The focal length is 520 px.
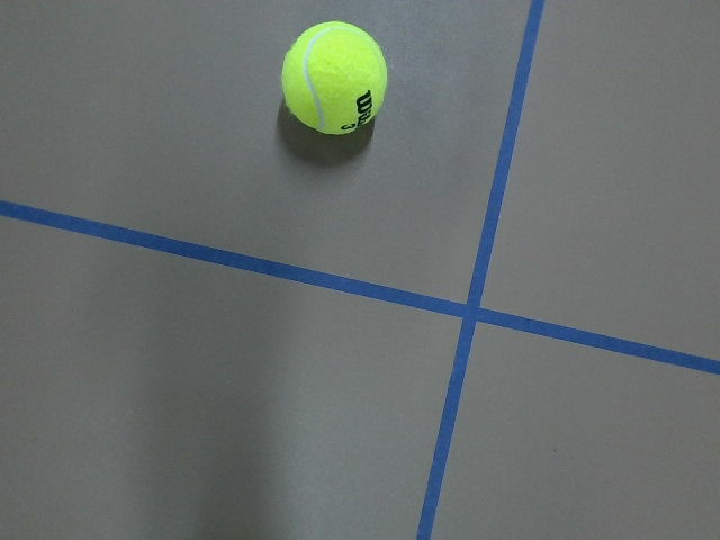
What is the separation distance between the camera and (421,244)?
14.73 inches

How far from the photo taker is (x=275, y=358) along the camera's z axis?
0.362m

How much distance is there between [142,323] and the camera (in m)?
0.356

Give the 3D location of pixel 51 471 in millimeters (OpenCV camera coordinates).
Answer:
(-207, 137, 347)

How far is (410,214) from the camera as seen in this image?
1.228 ft

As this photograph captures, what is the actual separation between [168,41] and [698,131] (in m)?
0.398

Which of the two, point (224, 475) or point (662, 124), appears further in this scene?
point (662, 124)

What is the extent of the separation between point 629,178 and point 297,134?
249 mm

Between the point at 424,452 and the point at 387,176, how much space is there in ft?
0.654

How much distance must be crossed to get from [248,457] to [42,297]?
0.177 meters

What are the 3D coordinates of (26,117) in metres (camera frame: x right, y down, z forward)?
(-0.229, -0.103, 0.354)

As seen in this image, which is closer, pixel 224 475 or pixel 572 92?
pixel 224 475

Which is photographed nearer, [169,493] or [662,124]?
[169,493]

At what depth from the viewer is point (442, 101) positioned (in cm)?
37.9

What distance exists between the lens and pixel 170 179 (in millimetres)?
361

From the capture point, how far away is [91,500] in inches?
13.72

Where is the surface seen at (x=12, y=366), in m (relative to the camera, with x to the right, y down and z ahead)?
(-0.233, 0.066, 0.347)

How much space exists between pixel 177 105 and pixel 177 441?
0.765ft

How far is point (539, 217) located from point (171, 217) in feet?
0.864

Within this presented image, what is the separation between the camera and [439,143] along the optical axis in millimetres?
378

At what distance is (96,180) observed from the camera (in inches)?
14.04
